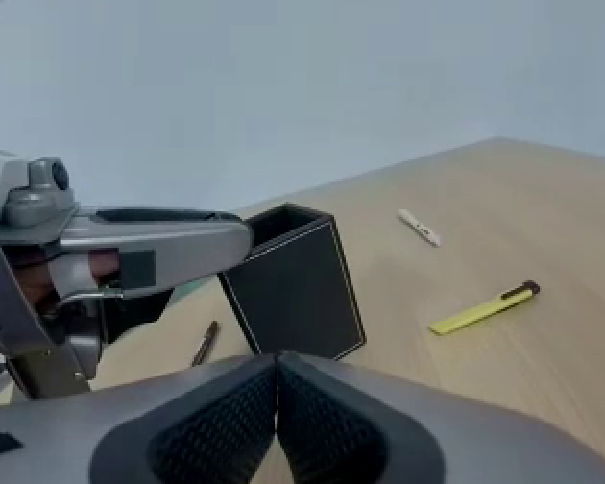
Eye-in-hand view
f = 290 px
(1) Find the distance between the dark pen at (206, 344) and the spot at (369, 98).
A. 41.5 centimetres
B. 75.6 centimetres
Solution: B
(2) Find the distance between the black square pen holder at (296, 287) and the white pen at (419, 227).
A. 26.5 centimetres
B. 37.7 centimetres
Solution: A
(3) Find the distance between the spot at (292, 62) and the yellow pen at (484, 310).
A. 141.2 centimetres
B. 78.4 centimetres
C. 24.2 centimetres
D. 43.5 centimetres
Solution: B
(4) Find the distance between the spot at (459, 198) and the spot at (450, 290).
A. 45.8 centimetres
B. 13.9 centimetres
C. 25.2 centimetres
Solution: C
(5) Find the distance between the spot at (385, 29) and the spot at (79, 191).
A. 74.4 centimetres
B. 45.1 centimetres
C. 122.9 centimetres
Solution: C
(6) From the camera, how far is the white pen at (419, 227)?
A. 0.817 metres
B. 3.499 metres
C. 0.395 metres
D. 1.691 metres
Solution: C
